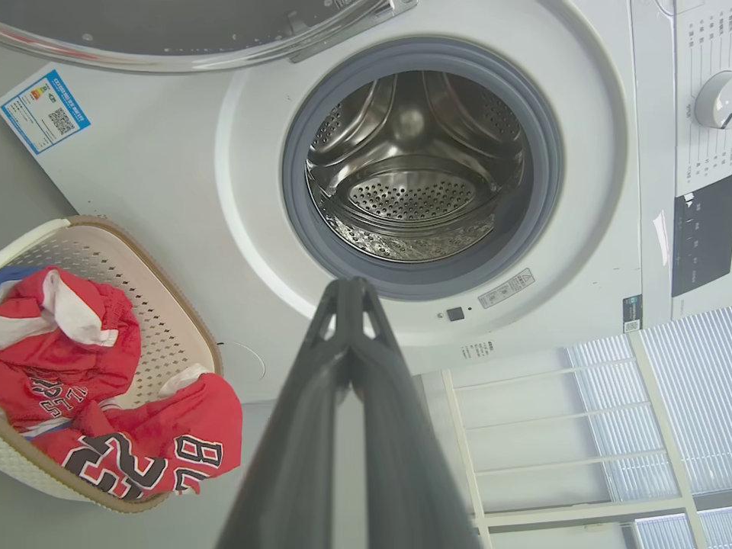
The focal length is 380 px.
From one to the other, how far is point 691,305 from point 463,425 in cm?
169.8

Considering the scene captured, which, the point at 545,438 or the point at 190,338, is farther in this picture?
the point at 545,438

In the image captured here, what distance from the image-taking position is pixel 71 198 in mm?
507

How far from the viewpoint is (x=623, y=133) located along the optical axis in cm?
39.5

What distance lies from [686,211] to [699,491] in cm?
178.2

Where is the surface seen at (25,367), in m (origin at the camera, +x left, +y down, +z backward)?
(0.364, 0.100, -0.388)

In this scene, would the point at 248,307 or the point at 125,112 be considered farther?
the point at 248,307

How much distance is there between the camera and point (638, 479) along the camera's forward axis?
63.07 inches

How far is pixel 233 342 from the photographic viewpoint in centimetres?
63.7

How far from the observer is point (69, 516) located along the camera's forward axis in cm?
44.8

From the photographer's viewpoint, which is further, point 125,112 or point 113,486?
point 125,112

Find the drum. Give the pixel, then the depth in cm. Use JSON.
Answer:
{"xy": [415, 175], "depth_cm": 83.9}

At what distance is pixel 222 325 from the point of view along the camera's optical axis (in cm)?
61.5

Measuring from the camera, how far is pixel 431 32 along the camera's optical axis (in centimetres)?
37.7

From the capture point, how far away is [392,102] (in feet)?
2.491

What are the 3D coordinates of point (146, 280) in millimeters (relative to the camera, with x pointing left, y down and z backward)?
(290, 9, -490)

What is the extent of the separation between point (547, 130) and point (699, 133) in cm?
16.5

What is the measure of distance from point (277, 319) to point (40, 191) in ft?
1.226
